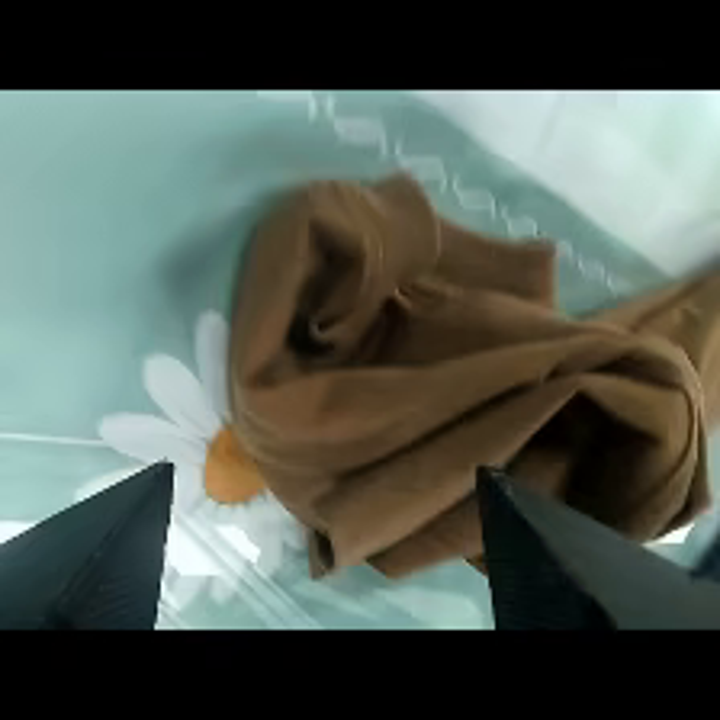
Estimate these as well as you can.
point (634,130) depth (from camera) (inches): 13.5
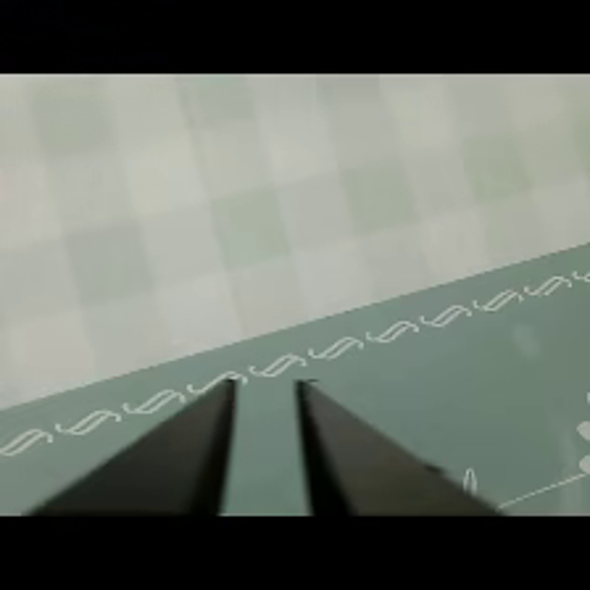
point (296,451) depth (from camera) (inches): 13.6
